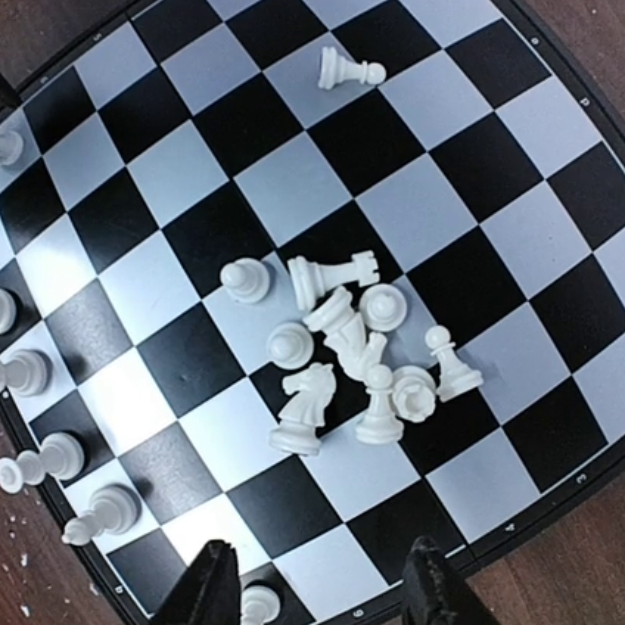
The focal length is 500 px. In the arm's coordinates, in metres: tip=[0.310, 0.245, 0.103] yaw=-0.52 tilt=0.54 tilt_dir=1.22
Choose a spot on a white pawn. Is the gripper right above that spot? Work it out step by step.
White pawn: at (459, 379)
Going straight down, the gripper lands at: (339, 475)
Gap right in the picture ~ 0.038 m
Gap up in the picture ~ 0.034 m
Picture right, in the arm's axes = (cos(yaw), sin(yaw)) = (cos(-0.52), sin(-0.52)) = (0.868, -0.497)
Picture up, in the arm's axes = (-sin(yaw), cos(yaw)) = (0.497, 0.868)
Move = gap right * picture right + gap up * picture up = 0.038 * (0.868, -0.497) + 0.034 * (0.497, 0.868) = (0.050, 0.011) m
Target = tip + move = (0.310, 0.245) + (0.050, 0.011) = (0.360, 0.256) m
Distance to move = sqrt(0.050**2 + 0.011**2) = 0.051 m
Lined up (within 0.02 m)? 0.051 >= 0.02, so no
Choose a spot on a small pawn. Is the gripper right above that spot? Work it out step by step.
Small pawn: at (246, 279)
Going straight down, the gripper lands at: (339, 475)
Gap right in the picture ~ -0.030 m
Gap up in the picture ~ 0.068 m
Picture right, in the arm's axes = (cos(yaw), sin(yaw)) = (cos(-0.52), sin(-0.52)) = (0.868, -0.497)
Picture up, in the arm's axes = (-sin(yaw), cos(yaw)) = (0.497, 0.868)
Move = gap right * picture right + gap up * picture up = -0.030 * (0.868, -0.497) + 0.068 * (0.497, 0.868) = (0.008, 0.074) m
Target = tip + move = (0.310, 0.245) + (0.008, 0.074) = (0.318, 0.319) m
Distance to move = sqrt(0.008**2 + 0.074**2) = 0.074 m
Lined up (within 0.02 m)? 0.074 >= 0.02, so no
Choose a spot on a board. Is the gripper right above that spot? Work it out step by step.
Board: at (187, 146)
Going straight down, the gripper lands at: (339, 475)
Gap right in the picture ~ -0.055 m
Gap up in the picture ~ 0.121 m
Picture right, in the arm's axes = (cos(yaw), sin(yaw)) = (cos(-0.52), sin(-0.52)) = (0.868, -0.497)
Picture up, in the arm's axes = (-sin(yaw), cos(yaw)) = (0.497, 0.868)
Move = gap right * picture right + gap up * picture up = -0.055 * (0.868, -0.497) + 0.121 * (0.497, 0.868) = (0.012, 0.132) m
Target = tip + move = (0.310, 0.245) + (0.012, 0.132) = (0.322, 0.377) m
Distance to move = sqrt(0.012**2 + 0.132**2) = 0.133 m
Lined up (within 0.02 m)? 0.133 >= 0.02, so no
